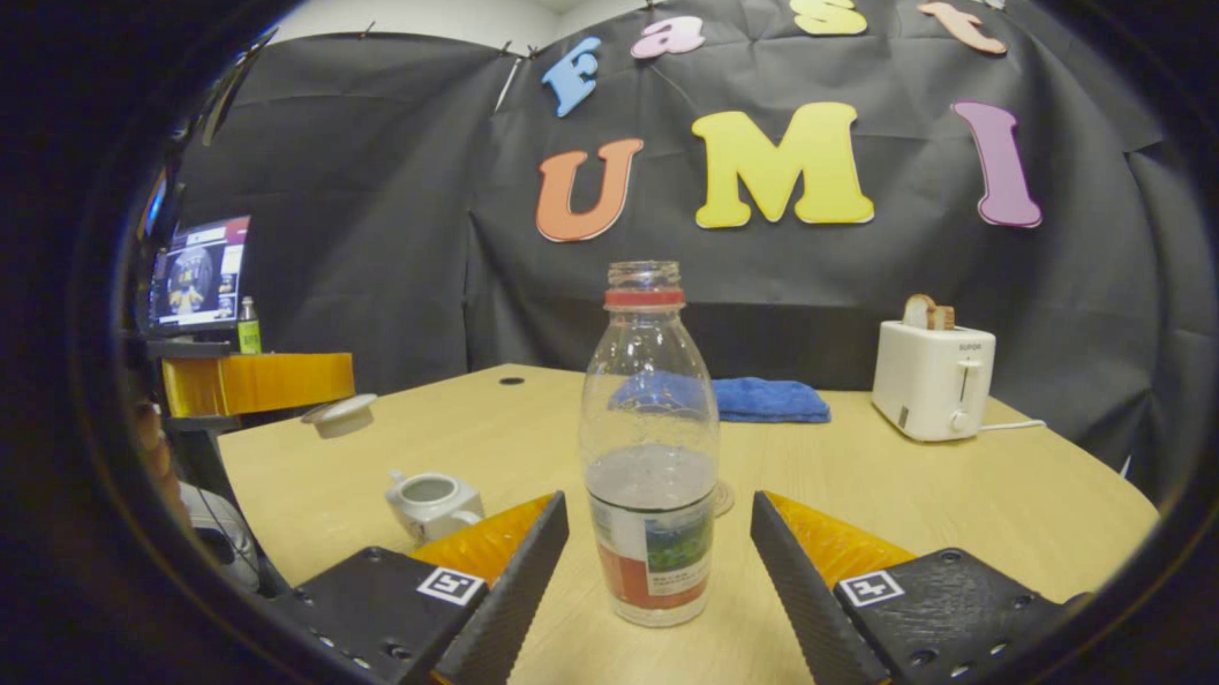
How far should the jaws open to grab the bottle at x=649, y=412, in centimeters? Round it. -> approx. 6 centimeters
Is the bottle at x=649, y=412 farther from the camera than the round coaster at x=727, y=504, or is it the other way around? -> the round coaster
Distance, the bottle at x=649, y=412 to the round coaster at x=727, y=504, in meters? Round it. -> approx. 0.22 meters
